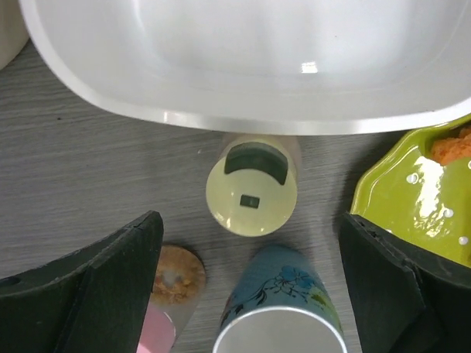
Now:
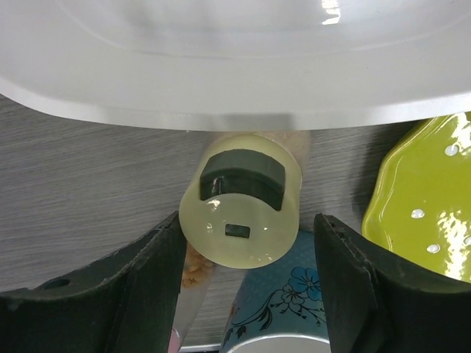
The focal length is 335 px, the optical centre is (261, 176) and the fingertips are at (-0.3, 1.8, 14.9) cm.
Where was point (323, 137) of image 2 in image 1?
[311, 163]
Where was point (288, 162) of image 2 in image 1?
[289, 157]
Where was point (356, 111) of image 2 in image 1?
[337, 123]
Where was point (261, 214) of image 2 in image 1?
[269, 187]
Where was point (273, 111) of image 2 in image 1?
[278, 120]
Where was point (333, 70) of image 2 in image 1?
[321, 102]
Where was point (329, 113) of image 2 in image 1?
[317, 124]
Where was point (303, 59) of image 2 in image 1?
[297, 96]
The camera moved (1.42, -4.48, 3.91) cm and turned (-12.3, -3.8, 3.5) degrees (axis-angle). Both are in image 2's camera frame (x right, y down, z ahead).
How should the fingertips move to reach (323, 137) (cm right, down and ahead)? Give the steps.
In image 1: (311, 163)
Lens distortion: small
Corrected for the turn = (311, 163) rotated by (12.3, 3.8, -3.5) degrees = (333, 85)
Parallax in y = 85 - 137 = -52 px
Pixels from centre = 85 - 176 = -91 px
Depth = (focal length · move down - pixels from centre · move ahead) / parallax = (335 · (-4.48) - (-91) · 3.91) / (-52) = (-1500.8 - (-355.81)) / (-52) = -1144.99 / (-52) = 22.0 cm
Right of the camera = (x - centre x) · depth / focal length = (323 - 261) · 22.0 / 335 = 4.1 cm
Down from the camera = (y - centre y) · depth / focal length = (137 - 176) · 22.0 / 335 = -2.6 cm
Offset = (right, down, depth) - fingertips = (4.1, -2.6, 22.0) - (-0.3, 1.8, 14.9) = (4.4, -4.4, 7.1) cm
Would the fingertips close on that exact spot? no
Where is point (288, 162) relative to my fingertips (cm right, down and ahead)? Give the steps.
In image 1: (289, 157)
Lens distortion: small
Corrected for the turn = (289, 157) rotated by (12.3, 3.8, -3.5) degrees = (310, 80)
Parallax in y = 80 - 162 = -82 px
Pixels from centre = 80 - 176 = -96 px
Depth = (focal length · move down - pixels from centre · move ahead) / parallax = (335 · (-4.48) - (-96) · 3.91) / (-82) = (-1500.8 - (-375.36)) / (-82) = -1125.44 / (-82) = 13.7 cm
Right of the camera = (x - centre x) · depth / focal length = (288 - 261) · 13.7 / 335 = 1.1 cm
Down from the camera = (y - centre y) · depth / focal length = (162 - 176) · 13.7 / 335 = -0.6 cm
Offset = (right, down, depth) - fingertips = (1.1, -0.6, 13.7) - (-0.3, 1.8, 14.9) = (1.4, -2.4, -1.2) cm
Would the fingertips close on that exact spot? no
